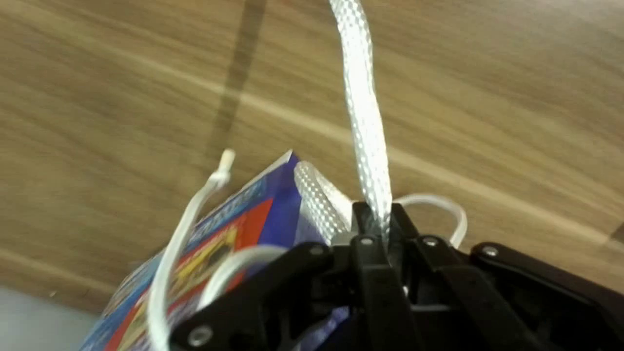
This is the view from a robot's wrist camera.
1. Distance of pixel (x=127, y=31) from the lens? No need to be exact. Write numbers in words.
Thirty centimetres.
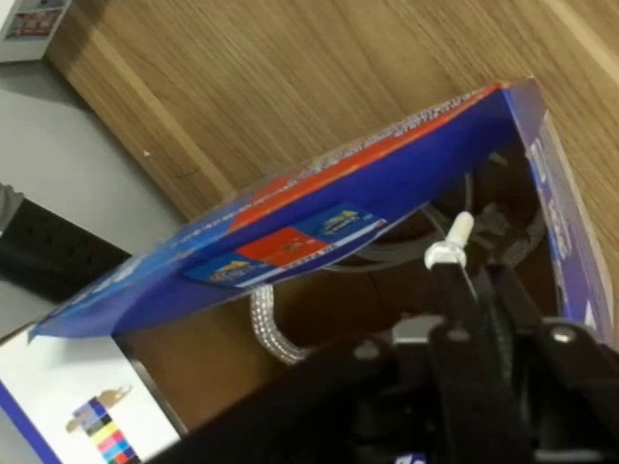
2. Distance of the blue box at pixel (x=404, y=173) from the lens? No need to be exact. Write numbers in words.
Twenty-five centimetres.
